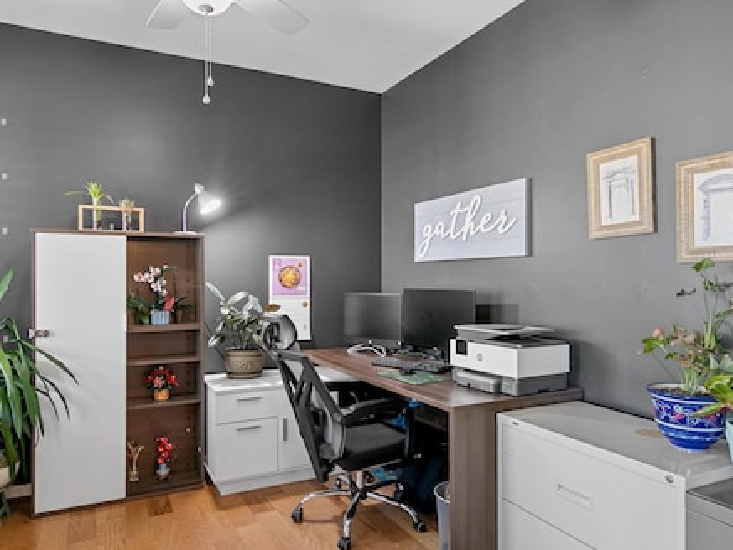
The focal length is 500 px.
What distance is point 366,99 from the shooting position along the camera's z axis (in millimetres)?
4009

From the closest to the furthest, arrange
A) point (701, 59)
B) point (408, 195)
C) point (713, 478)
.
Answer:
point (713, 478) < point (701, 59) < point (408, 195)

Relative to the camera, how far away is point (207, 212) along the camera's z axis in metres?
3.32

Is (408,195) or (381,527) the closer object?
(381,527)

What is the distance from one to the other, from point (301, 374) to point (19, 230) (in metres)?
1.95

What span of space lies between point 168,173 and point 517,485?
2741mm

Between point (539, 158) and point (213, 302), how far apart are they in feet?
7.24

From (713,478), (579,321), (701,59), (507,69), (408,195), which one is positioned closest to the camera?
(713,478)

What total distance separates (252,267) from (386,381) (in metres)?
1.50

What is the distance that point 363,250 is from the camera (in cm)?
394

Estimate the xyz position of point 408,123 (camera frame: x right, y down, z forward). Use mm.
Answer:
(299, -1105, 3734)

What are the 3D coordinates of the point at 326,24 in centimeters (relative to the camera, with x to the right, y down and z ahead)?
(-24, -144, 294)

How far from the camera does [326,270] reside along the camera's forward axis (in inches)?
149

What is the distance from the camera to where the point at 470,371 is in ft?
7.66

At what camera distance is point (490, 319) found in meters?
2.98

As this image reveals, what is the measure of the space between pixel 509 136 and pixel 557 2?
0.66 m

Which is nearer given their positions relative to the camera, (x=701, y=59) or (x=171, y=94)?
(x=701, y=59)

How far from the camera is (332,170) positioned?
3.86m

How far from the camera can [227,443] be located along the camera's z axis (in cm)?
290

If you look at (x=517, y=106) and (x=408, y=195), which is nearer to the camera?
(x=517, y=106)

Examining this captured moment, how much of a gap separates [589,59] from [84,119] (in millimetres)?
2839

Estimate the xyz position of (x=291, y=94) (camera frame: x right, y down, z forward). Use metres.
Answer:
(-0.56, -1.32, 3.70)

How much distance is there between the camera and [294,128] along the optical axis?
3.71 metres
